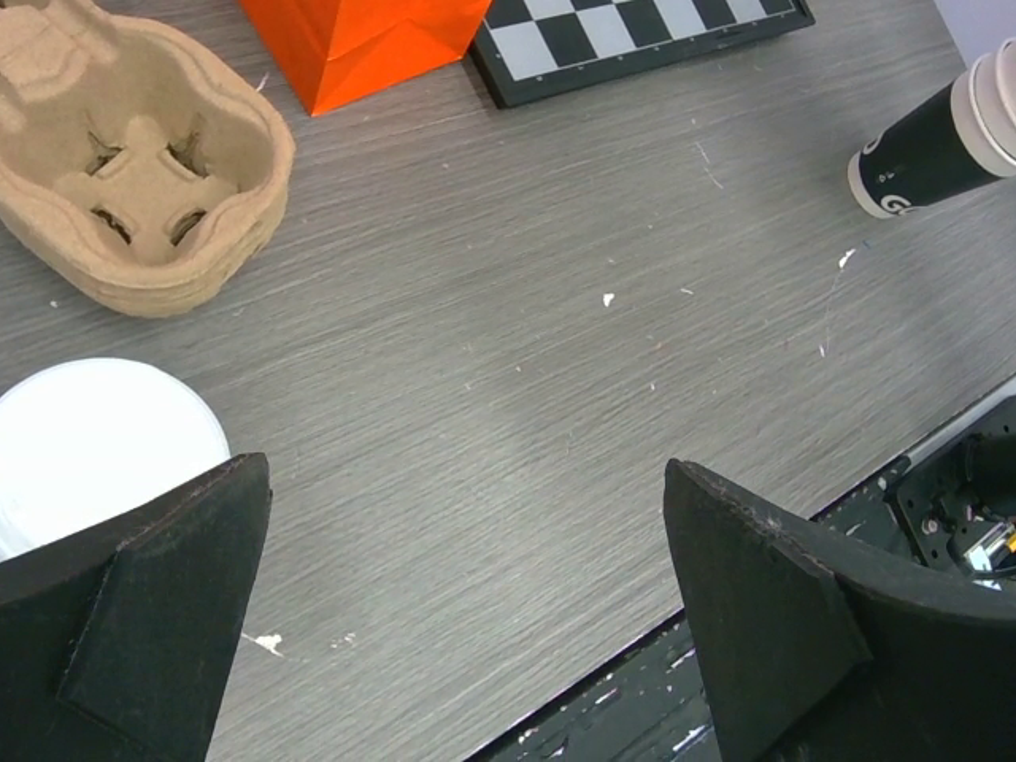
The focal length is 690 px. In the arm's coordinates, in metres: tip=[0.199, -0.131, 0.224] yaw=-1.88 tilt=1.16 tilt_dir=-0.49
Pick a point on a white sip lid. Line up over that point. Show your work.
White sip lid: at (99, 432)
Going straight down, the gripper lands at: (308, 522)
Gap right in the picture: about -0.090 m
Gap up in the picture: about 0.028 m
Picture right, in the arm's axes = (cos(yaw), sin(yaw)) = (cos(-1.88), sin(-1.88)) = (-0.304, -0.953)
Picture up, in the arm's axes = (-sin(yaw), cos(yaw)) = (0.953, -0.304)
Move = gap right * picture right + gap up * picture up = -0.090 * (-0.304, -0.953) + 0.028 * (0.953, -0.304) = (0.054, 0.077) m
Target = tip + move = (0.199, -0.131) + (0.054, 0.077) = (0.253, -0.054) m
Length of the move = sqrt(0.054^2 + 0.077^2) = 0.094 m
Lined up before the move (within 0.02 m)? 0.094 >= 0.02, so no
